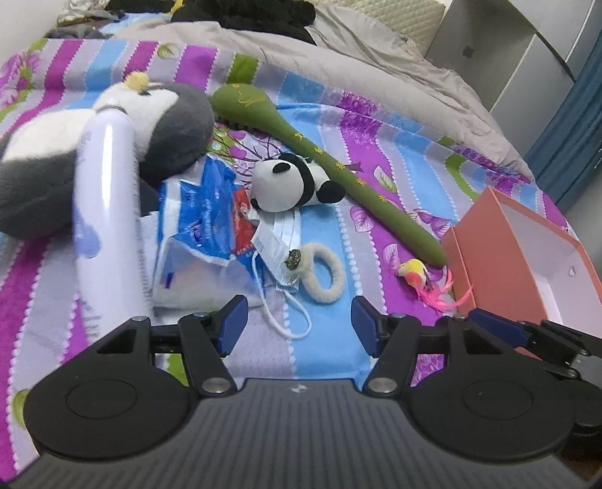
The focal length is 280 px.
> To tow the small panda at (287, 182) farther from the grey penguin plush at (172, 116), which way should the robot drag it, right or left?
right
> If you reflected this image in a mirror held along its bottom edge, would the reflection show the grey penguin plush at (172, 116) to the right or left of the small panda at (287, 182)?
left
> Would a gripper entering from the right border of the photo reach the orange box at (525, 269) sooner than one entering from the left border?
yes
